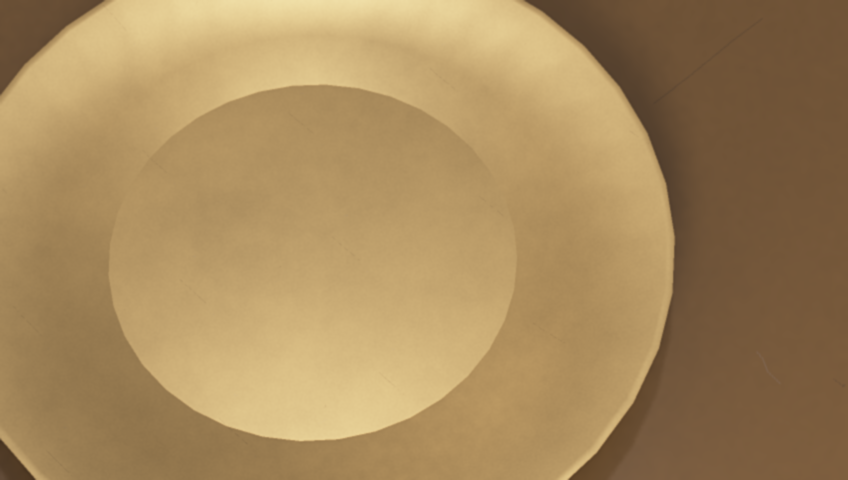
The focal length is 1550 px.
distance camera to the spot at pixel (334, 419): 54.6 cm
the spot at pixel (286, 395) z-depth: 55.0 cm
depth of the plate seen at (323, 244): 58.1 cm
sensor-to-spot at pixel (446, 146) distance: 60.4 cm
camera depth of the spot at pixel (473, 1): 61.8 cm
